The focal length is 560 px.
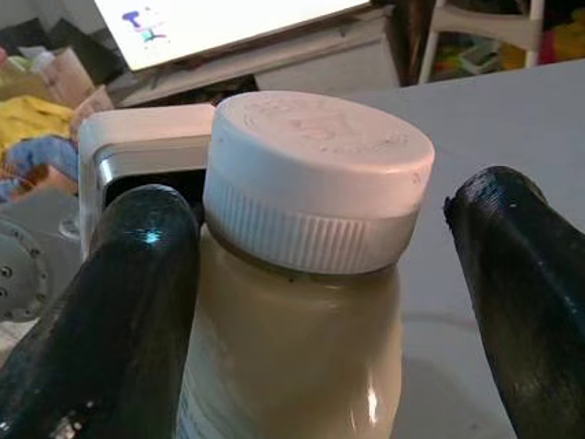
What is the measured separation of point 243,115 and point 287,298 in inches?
1.29

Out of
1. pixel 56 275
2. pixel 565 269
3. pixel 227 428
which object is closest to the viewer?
pixel 565 269

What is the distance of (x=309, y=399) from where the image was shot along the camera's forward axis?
9.0 cm

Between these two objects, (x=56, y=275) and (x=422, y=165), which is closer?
(x=422, y=165)

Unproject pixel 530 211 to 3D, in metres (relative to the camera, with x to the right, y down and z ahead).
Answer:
(0.035, -0.001, 0.081)

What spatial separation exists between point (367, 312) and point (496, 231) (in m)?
0.023

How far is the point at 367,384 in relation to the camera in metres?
0.091

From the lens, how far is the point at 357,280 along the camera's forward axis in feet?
0.283

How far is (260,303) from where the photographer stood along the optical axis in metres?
0.087

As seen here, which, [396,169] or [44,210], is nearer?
[396,169]

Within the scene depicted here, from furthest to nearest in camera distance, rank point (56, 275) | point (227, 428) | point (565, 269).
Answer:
point (56, 275) > point (227, 428) > point (565, 269)

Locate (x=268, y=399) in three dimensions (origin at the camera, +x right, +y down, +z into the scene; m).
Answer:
(-0.004, 0.029, 0.092)

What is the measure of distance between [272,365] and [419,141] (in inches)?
1.78

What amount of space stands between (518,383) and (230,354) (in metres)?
0.044

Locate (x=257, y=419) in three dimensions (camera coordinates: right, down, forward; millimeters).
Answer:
(-6, 33, 94)

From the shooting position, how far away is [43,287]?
0.285m

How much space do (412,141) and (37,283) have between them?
24.6 centimetres

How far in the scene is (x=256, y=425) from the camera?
9.5cm

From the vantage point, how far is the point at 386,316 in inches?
3.57

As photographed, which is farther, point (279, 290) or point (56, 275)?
point (56, 275)

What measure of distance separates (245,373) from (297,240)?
0.025m

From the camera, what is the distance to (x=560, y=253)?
7.2cm

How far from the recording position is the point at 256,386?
3.60 inches
